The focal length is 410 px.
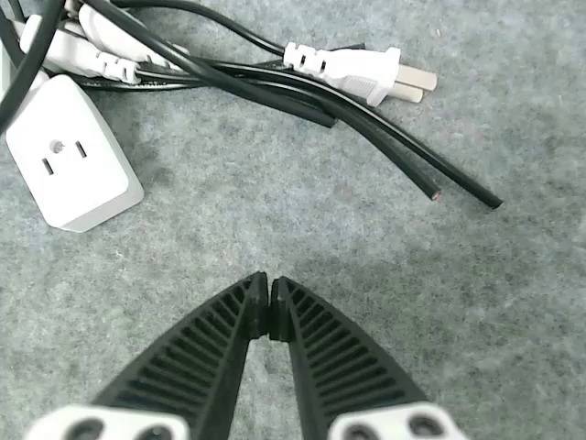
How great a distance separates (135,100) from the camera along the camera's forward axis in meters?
0.167

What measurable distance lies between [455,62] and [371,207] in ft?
0.222

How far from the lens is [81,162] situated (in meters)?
0.139

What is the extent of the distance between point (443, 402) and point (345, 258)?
0.057 metres

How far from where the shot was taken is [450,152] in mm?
154

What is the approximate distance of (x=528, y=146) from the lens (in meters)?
0.153

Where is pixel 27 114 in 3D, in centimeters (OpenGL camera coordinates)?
(-9.6, 3.7, -14.5)

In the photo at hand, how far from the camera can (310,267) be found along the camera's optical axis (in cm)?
14.8

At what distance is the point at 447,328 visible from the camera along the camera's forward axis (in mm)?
141

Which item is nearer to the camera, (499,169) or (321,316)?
(321,316)

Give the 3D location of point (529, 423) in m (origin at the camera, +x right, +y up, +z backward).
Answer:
(0.074, -0.065, -0.133)

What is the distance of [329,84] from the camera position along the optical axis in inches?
6.08

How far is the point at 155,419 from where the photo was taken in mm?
70

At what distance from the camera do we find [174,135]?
0.532ft

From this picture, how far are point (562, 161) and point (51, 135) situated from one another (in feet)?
0.595

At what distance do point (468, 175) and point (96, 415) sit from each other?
0.446 ft

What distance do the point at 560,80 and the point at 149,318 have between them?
17.8cm

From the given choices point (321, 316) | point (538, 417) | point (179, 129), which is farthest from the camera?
point (179, 129)

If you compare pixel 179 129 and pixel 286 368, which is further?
pixel 179 129

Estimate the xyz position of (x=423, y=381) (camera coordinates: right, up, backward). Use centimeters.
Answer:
(4.1, -5.3, -13.8)

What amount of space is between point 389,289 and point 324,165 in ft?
0.168

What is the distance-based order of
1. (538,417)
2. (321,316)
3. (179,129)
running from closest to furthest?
(321,316) < (538,417) < (179,129)

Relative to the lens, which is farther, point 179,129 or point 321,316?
point 179,129
